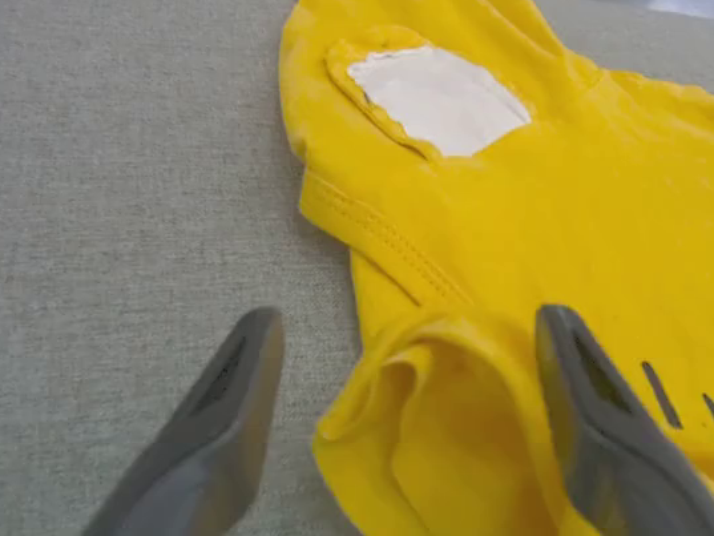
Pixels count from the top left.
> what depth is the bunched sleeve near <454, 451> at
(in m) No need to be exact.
0.12 metres
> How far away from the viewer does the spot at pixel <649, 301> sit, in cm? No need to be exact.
19 centimetres
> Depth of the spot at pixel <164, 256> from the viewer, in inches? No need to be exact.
7 inches
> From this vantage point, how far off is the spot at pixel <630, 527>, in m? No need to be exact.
0.07 metres
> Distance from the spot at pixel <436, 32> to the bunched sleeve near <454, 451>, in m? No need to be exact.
0.20 metres
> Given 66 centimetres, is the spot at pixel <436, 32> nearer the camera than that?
yep
